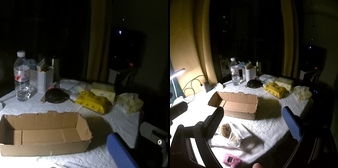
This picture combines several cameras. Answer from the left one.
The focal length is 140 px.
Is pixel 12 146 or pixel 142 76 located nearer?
pixel 12 146

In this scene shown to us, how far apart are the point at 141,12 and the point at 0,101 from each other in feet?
7.290

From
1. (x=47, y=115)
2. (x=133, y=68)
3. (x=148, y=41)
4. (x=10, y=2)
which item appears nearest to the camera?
(x=47, y=115)

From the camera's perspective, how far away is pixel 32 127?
1.403 feet

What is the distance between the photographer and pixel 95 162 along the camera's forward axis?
374mm

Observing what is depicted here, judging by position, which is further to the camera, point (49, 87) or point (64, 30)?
point (64, 30)

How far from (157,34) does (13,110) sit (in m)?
2.220

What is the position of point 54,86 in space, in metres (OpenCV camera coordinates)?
(-0.144, 0.011, 0.676)

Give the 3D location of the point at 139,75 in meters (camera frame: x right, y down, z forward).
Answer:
(0.916, -0.141, 2.176)

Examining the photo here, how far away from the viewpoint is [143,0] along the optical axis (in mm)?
1793

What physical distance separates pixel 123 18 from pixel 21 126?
6.924ft

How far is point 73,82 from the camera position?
0.738 metres

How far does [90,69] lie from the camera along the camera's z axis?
1074mm

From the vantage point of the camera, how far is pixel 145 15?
186.0cm

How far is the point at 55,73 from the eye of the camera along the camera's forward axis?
762 mm

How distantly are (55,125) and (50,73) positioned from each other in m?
0.306

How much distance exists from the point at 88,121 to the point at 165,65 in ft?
6.602

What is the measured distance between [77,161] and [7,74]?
61.6 centimetres

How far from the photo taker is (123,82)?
1.840 meters

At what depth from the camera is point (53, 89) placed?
0.620 metres

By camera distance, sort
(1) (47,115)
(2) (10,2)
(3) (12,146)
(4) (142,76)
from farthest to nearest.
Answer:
(4) (142,76) → (2) (10,2) → (1) (47,115) → (3) (12,146)

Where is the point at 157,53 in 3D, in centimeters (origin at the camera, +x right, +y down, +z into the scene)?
(121.5, -49.1, 198.1)

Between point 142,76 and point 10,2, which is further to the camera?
point 142,76
